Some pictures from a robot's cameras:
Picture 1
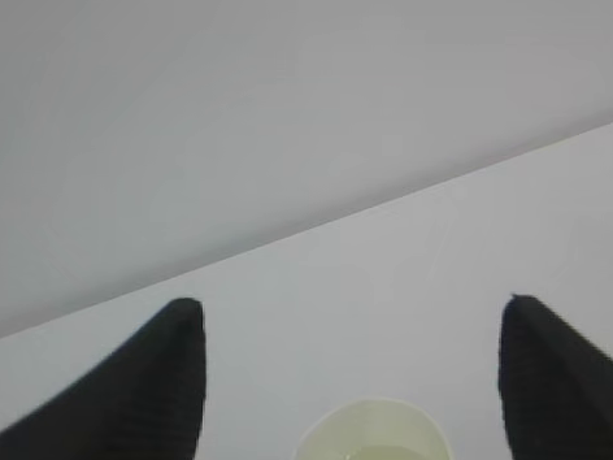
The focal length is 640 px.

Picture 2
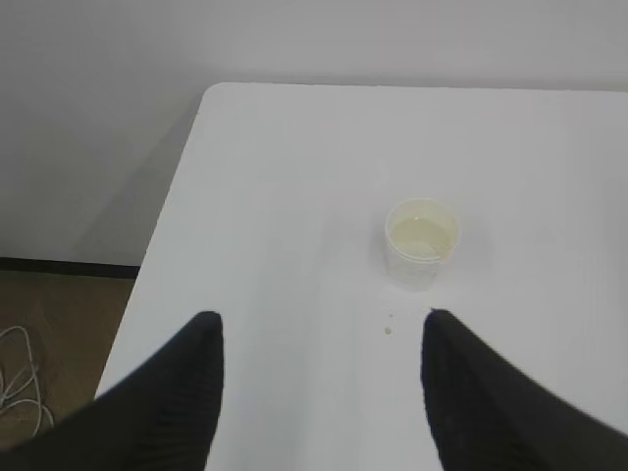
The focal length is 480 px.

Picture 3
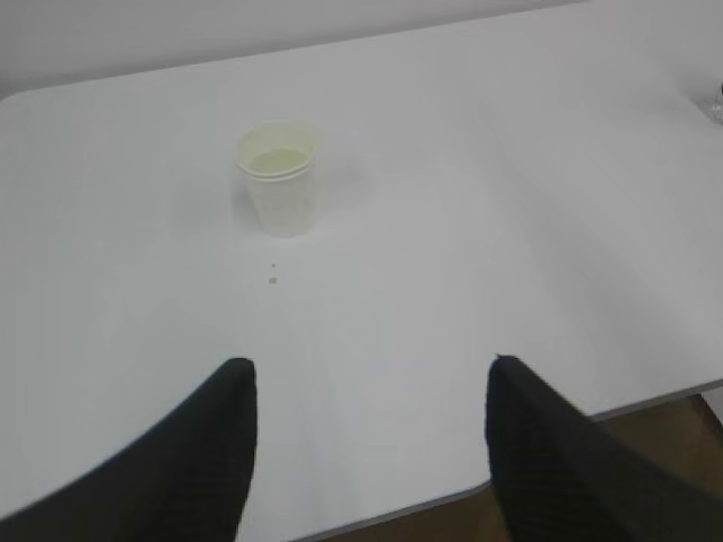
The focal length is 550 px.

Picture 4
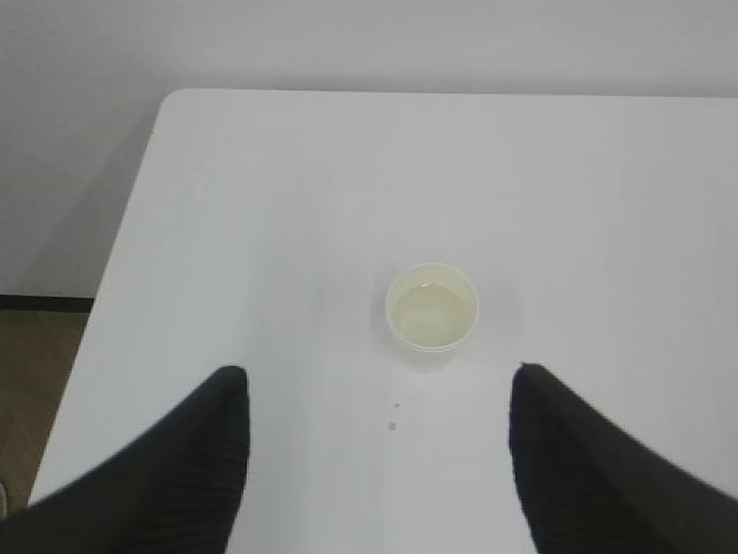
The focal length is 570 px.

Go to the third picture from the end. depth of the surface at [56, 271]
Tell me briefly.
About 153.5 cm from the camera.
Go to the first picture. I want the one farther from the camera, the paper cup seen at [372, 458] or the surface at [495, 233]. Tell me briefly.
The surface at [495, 233].
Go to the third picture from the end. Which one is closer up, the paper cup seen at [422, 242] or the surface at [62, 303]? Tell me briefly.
Looks like the paper cup seen at [422, 242].
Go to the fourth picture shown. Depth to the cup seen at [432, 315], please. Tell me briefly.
Close to 51.1 cm.
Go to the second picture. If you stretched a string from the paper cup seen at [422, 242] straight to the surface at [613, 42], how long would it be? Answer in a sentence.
It comes to 38.7 cm.
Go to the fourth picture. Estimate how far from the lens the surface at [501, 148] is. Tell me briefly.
Looks like 62.8 cm.
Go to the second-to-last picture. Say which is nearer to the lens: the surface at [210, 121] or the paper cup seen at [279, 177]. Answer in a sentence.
The nearer one is the paper cup seen at [279, 177].
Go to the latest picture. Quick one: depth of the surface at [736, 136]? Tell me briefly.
Looks like 62.2 cm.
